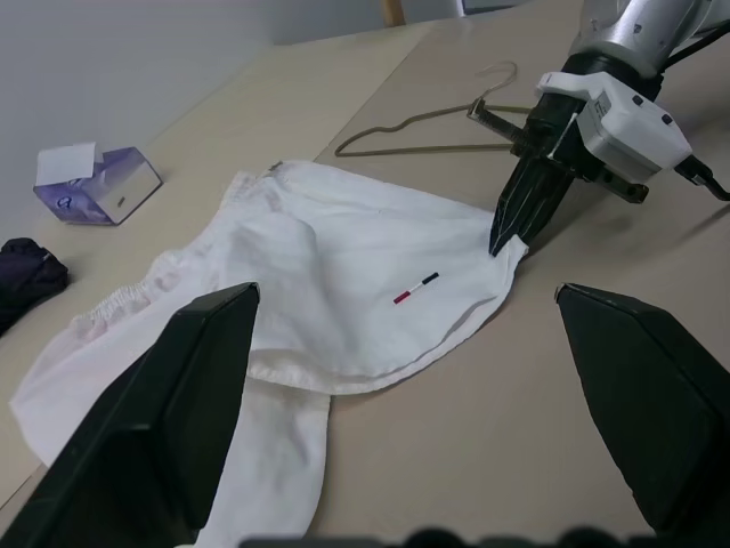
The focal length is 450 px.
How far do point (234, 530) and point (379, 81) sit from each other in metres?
0.573

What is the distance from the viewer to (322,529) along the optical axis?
0.222 meters

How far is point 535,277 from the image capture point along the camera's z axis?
0.290 metres

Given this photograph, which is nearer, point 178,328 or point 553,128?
point 178,328

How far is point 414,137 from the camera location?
1.572 ft

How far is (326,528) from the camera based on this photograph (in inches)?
8.73

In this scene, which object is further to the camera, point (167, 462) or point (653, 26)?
point (653, 26)

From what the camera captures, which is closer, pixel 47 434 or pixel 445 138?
pixel 47 434

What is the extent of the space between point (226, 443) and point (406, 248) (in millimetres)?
266

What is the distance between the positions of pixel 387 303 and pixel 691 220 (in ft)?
0.662

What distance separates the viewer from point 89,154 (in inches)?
20.91

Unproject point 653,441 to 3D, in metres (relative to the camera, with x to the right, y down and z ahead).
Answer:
(0.047, 0.027, 0.071)

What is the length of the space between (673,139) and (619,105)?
0.032 meters

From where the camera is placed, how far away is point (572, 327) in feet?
0.325

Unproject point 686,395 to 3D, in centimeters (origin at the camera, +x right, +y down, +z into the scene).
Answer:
(4.7, 1.7, 6.4)

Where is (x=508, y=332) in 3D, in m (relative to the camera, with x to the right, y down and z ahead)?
(0.088, 0.034, 0.268)

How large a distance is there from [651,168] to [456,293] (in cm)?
12.9

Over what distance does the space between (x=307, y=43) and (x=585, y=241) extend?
75.9 centimetres

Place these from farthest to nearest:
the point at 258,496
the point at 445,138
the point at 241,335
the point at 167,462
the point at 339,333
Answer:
the point at 445,138 → the point at 339,333 → the point at 258,496 → the point at 241,335 → the point at 167,462

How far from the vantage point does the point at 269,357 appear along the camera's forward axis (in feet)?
0.814

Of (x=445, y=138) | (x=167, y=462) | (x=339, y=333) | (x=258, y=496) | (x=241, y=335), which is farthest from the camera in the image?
(x=445, y=138)

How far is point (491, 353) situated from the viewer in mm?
263

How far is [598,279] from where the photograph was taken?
0.273 meters
